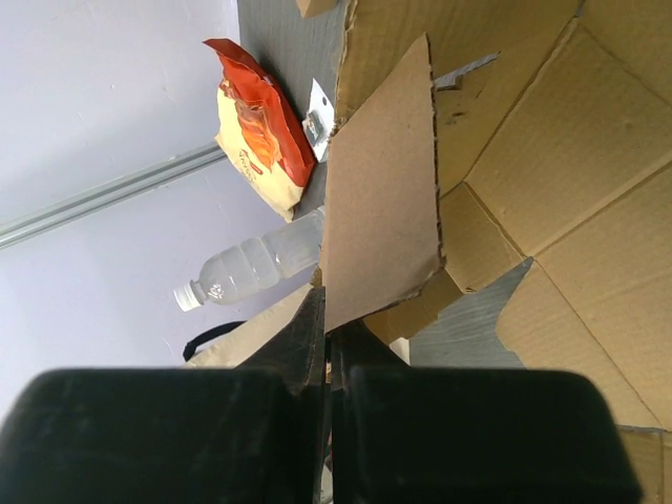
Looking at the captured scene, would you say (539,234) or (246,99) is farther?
(246,99)

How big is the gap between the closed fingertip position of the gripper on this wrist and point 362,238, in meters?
0.052

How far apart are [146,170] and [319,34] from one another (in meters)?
0.549

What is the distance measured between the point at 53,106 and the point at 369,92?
568mm

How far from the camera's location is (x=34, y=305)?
0.702 meters

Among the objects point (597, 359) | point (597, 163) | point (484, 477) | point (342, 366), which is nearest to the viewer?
point (484, 477)

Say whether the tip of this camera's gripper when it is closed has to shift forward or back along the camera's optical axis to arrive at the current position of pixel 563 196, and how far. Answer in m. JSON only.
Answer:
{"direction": "forward", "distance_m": 0.036}

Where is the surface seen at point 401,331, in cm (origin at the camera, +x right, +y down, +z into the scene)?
(3.2, 3.9, 20.3)

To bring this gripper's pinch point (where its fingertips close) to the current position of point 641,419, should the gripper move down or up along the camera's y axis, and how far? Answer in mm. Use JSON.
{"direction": "down", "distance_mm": 62}

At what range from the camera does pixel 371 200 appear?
0.338 ft

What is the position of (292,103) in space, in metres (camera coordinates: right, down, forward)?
(-0.050, -0.165, 0.458)

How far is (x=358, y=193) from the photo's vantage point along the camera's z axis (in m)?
0.109

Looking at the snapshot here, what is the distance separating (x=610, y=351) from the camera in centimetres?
19.4

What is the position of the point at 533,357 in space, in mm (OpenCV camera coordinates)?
(111, 60, 231)

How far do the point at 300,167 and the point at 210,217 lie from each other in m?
0.379

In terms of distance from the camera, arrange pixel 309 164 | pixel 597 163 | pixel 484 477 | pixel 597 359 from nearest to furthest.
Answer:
pixel 484 477 → pixel 597 163 → pixel 597 359 → pixel 309 164

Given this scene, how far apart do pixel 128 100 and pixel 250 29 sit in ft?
0.732

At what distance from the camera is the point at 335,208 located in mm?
118

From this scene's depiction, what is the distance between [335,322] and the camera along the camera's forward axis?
0.101m

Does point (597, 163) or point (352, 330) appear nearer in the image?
point (352, 330)

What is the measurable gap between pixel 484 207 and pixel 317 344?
16.6cm

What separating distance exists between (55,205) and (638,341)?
2.744 ft

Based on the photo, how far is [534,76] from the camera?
0.555ft

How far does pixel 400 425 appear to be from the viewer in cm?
3.2

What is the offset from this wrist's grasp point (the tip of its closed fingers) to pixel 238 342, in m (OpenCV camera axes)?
(-0.120, 0.095, 0.361)

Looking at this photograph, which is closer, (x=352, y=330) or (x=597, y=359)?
(x=352, y=330)

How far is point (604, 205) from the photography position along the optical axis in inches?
6.69
